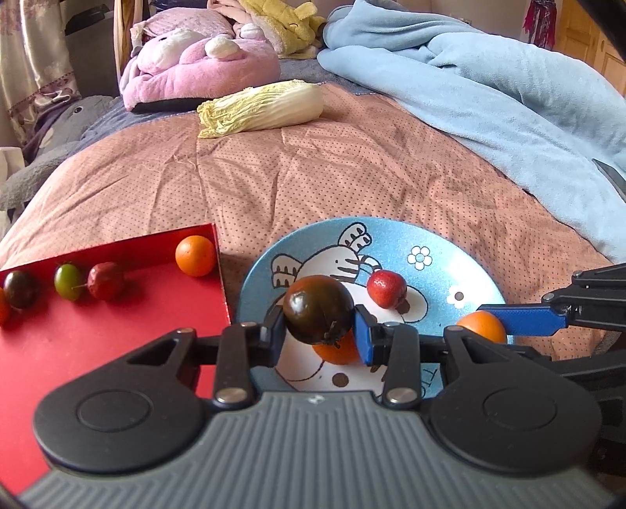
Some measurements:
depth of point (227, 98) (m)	0.425
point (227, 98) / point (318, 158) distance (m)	0.200
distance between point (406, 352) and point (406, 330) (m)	0.021
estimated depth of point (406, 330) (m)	0.104
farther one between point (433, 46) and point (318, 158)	point (433, 46)
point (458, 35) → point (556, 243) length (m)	0.500
